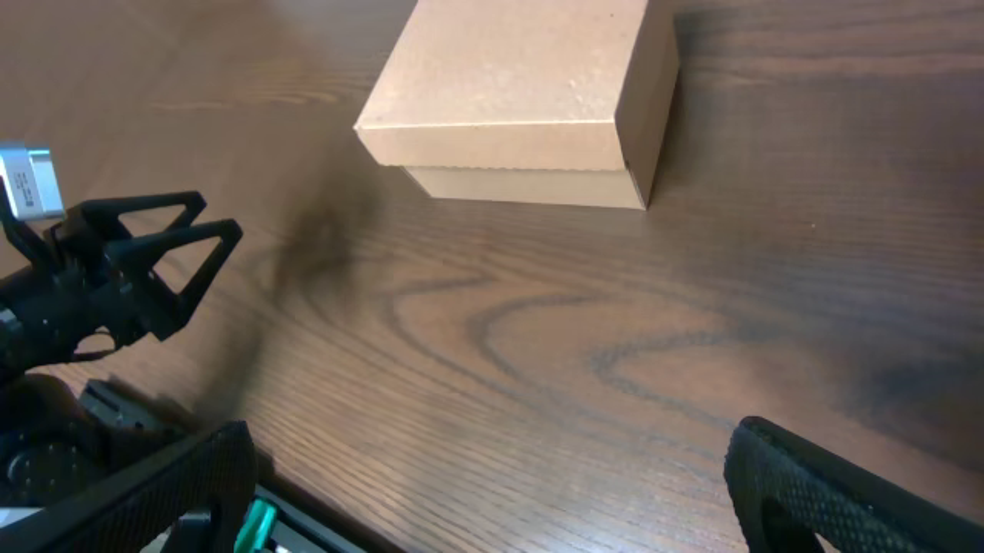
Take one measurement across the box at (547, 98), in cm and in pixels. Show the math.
Real span ≈ 21.3 cm
Edge pixels: (374, 89), (669, 105)
Apparent span = √((669 − 374)² + (105 − 89)²) = 295 px
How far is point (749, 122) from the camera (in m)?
0.344
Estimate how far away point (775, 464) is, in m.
0.079
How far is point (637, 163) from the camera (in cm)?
31.5
